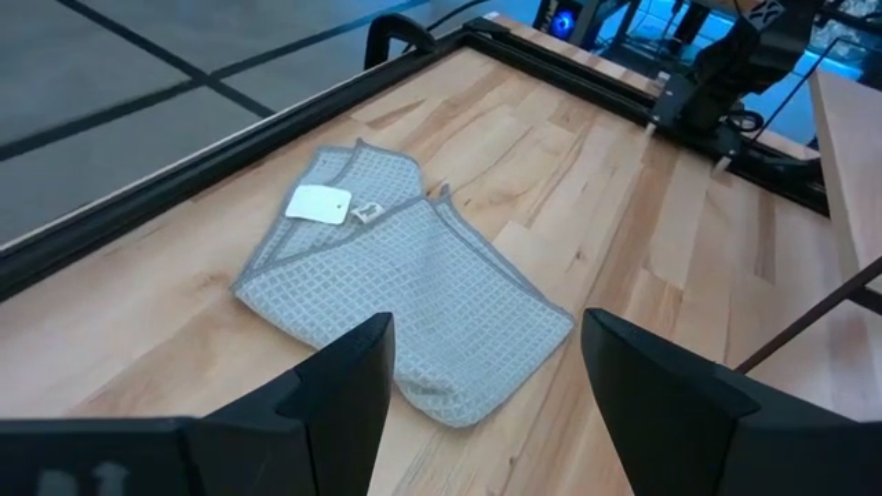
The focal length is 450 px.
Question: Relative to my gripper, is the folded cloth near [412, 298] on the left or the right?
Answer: left

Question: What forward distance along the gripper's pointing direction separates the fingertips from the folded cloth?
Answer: roughly 20 cm

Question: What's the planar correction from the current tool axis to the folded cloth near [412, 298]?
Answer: 3 cm to the left, 9 cm down

